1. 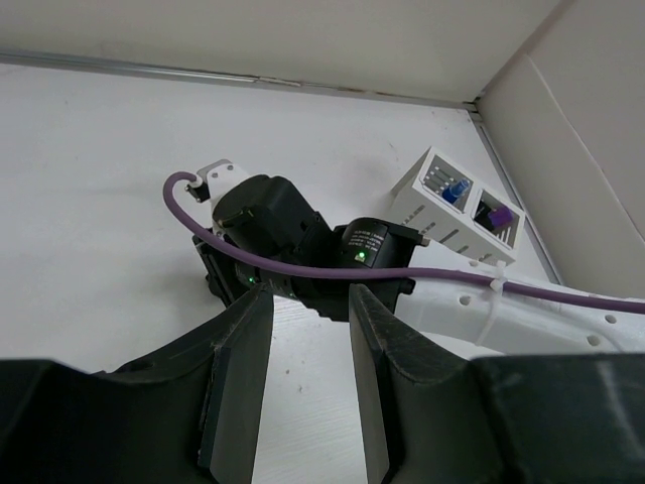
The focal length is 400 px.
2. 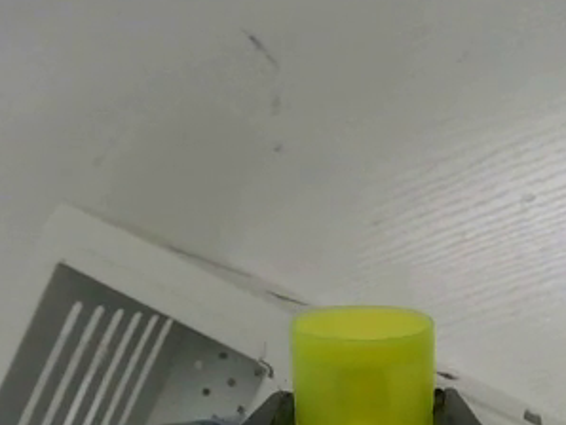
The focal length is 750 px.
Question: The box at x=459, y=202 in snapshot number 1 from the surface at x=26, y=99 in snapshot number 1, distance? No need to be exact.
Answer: ~63 cm

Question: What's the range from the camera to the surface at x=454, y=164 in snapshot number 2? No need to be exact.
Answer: ~33 cm

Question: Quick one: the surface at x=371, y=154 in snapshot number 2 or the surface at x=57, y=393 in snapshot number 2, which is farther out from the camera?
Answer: The surface at x=371, y=154 in snapshot number 2

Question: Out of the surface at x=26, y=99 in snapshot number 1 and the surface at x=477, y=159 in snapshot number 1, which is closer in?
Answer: The surface at x=26, y=99 in snapshot number 1

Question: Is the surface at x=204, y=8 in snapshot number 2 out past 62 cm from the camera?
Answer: No

